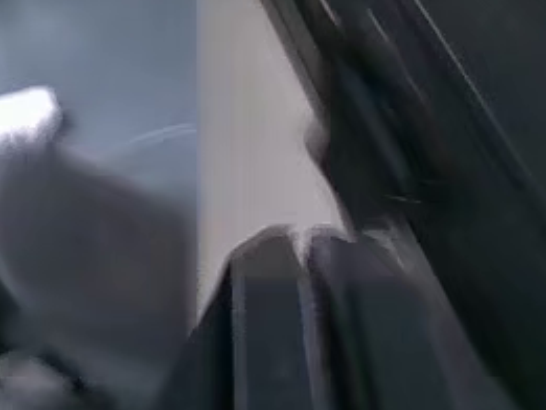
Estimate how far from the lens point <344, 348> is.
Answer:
~6.9 cm.
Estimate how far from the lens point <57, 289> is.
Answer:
~37.6 cm.
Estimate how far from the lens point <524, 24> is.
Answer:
~23.4 cm.
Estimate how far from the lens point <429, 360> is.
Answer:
~6.8 cm.
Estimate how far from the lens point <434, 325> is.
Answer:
~7.3 cm.
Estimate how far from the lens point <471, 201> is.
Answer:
~20.3 cm.
